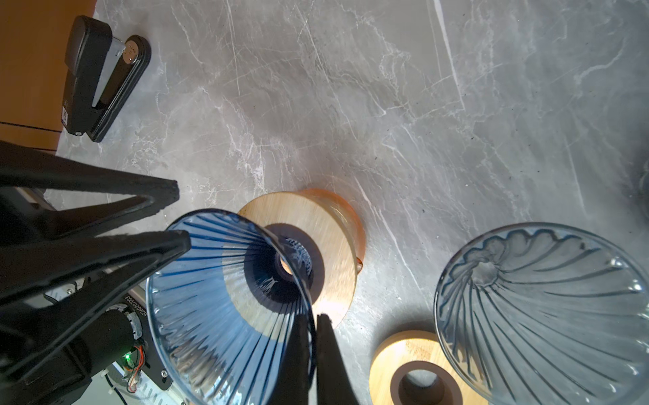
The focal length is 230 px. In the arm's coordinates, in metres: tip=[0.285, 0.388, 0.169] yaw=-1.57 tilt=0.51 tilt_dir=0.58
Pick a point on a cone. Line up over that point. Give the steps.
Cone: pixel (211, 298)
Going straight down, the gripper lands at: (339, 276)
Error right in the picture ≈ -0.073 m
Error up in the picture ≈ -0.010 m
Picture right, in the arm's axes = (cos(yaw), sin(yaw)) = (cos(-1.57), sin(-1.57)) = (0.001, -1.000)
Picture up, in the arm's axes = (-sin(yaw), cos(yaw)) = (1.000, 0.001)
Move = error right × picture right + error up × picture up = -0.073 × (0.001, -1.000) + (-0.010) × (1.000, 0.001) = (-0.010, 0.073) m
Goal = tip + move = (0.285, 0.388) + (-0.010, 0.073) = (0.275, 0.461) m
Distance to move = √((-0.010)² + 0.073²) = 0.074 m
Lined up before the move (within 0.02 m)? 0.074 ≥ 0.02, so no
